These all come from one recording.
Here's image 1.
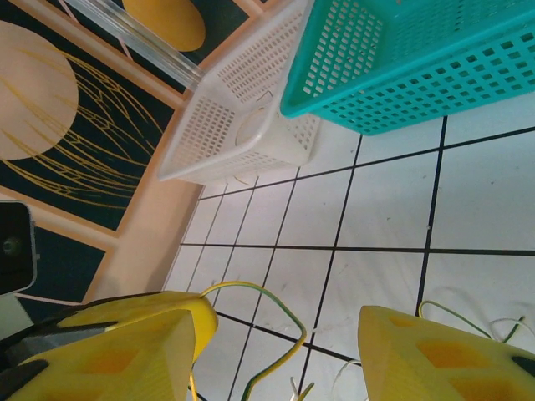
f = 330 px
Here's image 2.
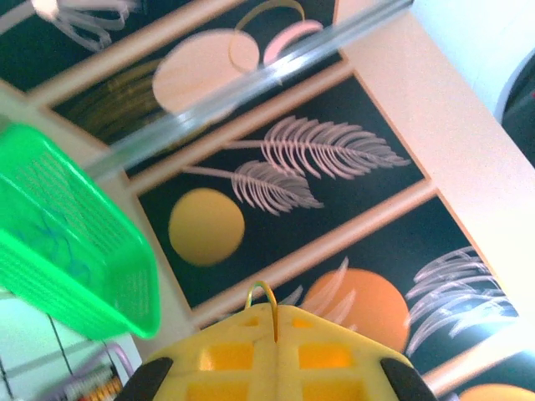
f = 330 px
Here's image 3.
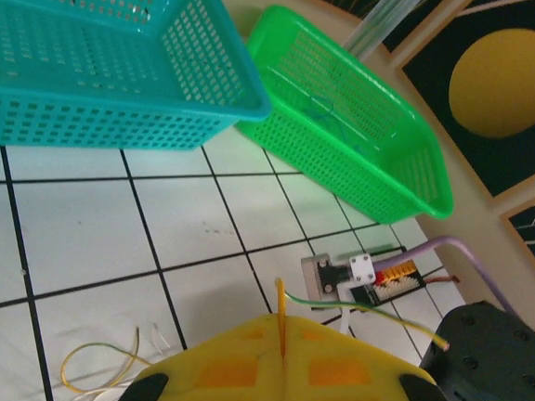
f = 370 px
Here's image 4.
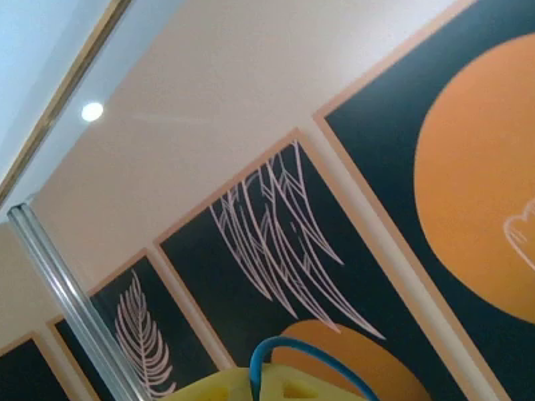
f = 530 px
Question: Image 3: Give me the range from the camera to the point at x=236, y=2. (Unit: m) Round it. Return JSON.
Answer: {"estimate_m": 0.58}

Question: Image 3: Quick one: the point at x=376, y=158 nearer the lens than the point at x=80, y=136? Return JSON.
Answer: {"estimate": false}

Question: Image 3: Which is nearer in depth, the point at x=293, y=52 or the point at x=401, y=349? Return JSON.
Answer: {"estimate": "point at x=401, y=349"}

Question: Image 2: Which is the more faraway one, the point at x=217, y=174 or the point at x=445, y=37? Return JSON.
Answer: {"estimate": "point at x=445, y=37"}

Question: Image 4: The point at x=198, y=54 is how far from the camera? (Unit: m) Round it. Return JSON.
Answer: {"estimate_m": 0.62}

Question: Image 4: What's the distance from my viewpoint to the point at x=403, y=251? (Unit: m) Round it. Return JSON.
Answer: {"estimate_m": 0.56}

